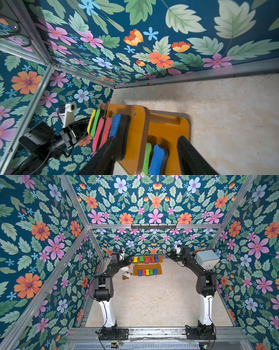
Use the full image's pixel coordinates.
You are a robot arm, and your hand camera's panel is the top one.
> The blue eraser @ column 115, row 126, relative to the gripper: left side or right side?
left
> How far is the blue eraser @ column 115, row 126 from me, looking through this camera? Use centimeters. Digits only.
17.9
